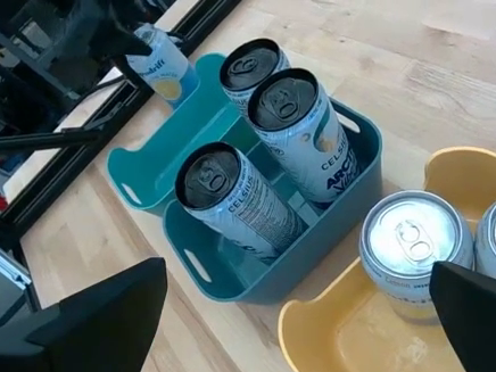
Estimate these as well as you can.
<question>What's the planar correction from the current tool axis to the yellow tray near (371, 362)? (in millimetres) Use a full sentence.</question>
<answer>The alignment correction needed for the yellow tray near (371, 362) in the tool frame is 77 mm to the right and 169 mm down.</answer>
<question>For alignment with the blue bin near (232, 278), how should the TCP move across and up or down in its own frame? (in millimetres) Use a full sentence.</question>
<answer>To line the gripper up with the blue bin near (232, 278) in its own frame, it should move 45 mm to the left and 151 mm down.</answer>
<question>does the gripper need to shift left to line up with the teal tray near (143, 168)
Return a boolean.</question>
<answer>true</answer>
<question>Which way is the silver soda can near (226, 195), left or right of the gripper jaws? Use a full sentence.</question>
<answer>To bring the tool in line with the silver soda can near (226, 195), nudge it left.</answer>
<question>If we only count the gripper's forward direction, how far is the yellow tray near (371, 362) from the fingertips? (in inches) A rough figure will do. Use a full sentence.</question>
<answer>Only counting the approach direction, the yellow tray near (371, 362) is forward of the fingertip plane by 6 in.</answer>
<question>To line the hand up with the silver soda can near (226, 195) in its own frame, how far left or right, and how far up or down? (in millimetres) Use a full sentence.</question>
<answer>To line the gripper up with the silver soda can near (226, 195) in its own frame, it should move 36 mm to the left and 22 mm down.</answer>
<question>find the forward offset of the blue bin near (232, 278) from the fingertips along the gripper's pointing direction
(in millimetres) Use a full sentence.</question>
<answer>The gripper's remaining advance to be level with the blue bin near (232, 278) is 242 mm.</answer>
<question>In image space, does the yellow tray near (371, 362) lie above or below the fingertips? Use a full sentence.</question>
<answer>The yellow tray near (371, 362) appears below the fingertips in the photo.</answer>
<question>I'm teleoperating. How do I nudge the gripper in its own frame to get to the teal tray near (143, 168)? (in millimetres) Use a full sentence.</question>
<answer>Using the gripper's own axes, the move from the fingertips to the teal tray near (143, 168) is 177 mm to the left, 73 mm down and 396 mm forward.</answer>
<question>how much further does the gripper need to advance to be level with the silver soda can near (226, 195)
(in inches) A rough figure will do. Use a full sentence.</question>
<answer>Measured along the approach axis, the fingertips are short of the silver soda can near (226, 195) by 5 in.</answer>
